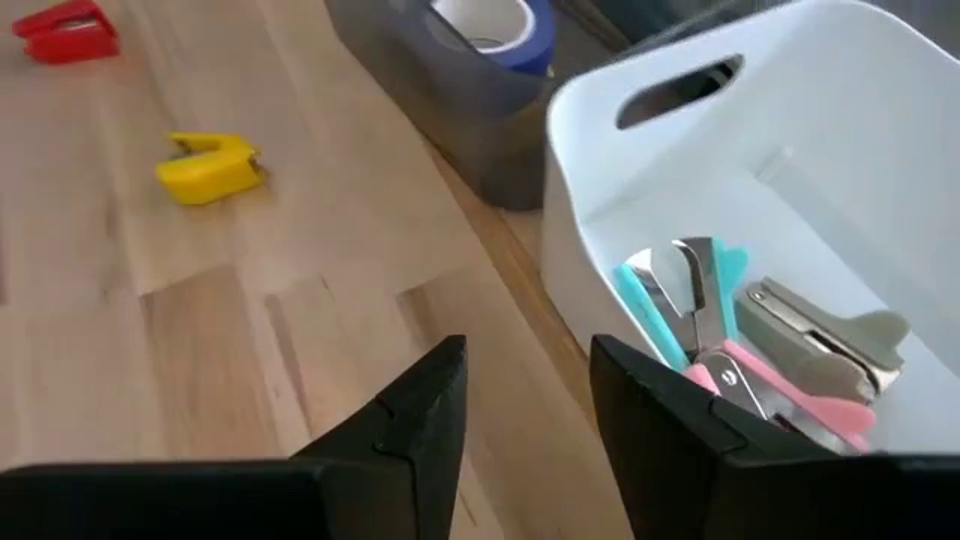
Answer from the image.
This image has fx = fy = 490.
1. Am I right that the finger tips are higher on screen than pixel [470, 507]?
yes
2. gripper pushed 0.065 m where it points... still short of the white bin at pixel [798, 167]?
yes
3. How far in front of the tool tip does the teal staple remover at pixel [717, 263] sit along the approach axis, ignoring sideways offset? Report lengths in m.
0.075 m
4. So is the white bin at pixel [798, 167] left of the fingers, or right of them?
right
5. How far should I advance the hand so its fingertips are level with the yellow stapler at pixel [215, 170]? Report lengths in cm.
11.0 cm
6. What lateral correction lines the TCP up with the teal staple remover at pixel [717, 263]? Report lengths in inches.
2.9 in to the right
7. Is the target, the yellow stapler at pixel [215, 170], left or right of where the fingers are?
left
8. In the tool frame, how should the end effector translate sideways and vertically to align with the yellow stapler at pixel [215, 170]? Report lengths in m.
0.128 m to the left, 0.024 m up
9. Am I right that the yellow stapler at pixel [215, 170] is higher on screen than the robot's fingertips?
yes
